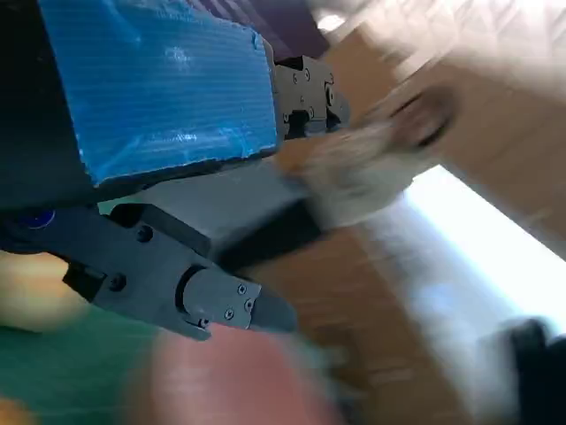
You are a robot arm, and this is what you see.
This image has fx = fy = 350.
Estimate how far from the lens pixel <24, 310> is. Approximately 0.23 metres
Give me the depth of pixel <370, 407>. Approximately 1.83 metres
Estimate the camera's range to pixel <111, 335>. Approximately 0.32 metres
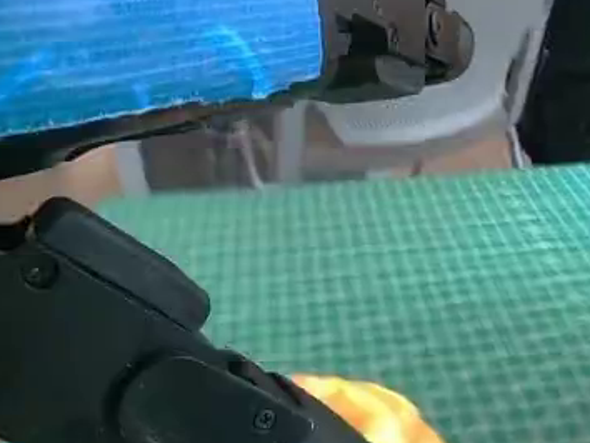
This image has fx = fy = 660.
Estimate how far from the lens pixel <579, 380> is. Approximately 0.27 metres
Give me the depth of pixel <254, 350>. Approximately 0.30 metres
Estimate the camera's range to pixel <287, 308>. Approximately 0.32 metres
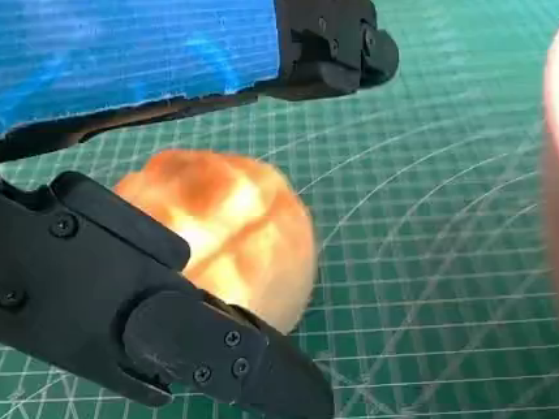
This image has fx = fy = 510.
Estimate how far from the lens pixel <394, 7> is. Approximately 0.33 metres
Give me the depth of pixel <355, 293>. Approximately 0.19 metres
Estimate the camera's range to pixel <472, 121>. Approximately 0.25 metres
